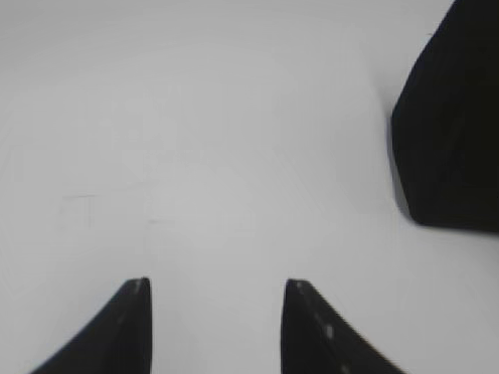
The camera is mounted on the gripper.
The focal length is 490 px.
Relative to the gripper's fingertips, the bag located at [470, 109] is positioned 149 mm right, 12 mm up and 188 mm forward.
